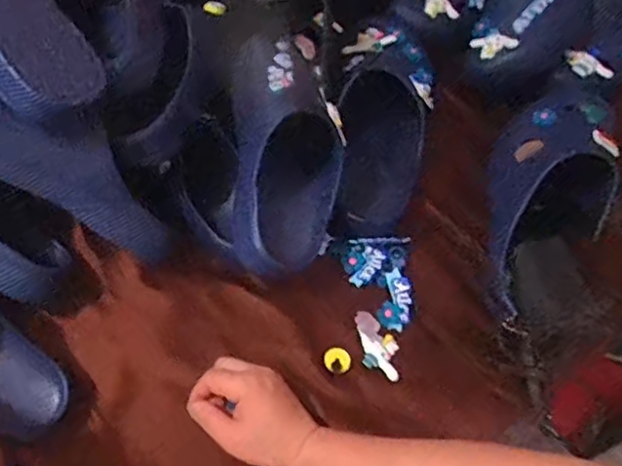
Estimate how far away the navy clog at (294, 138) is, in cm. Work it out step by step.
Edge pixels: (288, 33), (286, 273)
Physical size ≈ 24.7 cm
Size in the image = √((288 - 286)² + (273 - 33)²) = 240 px
Focal length ≈ 610 px
Distance from the camera = focal length × physical size / size in the image = 610 × 24.7 / 240 = 62.8 cm
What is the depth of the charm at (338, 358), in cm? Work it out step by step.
Edge pixels: (322, 360), (351, 360)
Physical size ≈ 2.8 cm
Size in the image = 351 - 322 = 29 px
Distance from the camera = focal length × physical size / size in the image = 610 × 2.8 / 29 = 58.9 cm
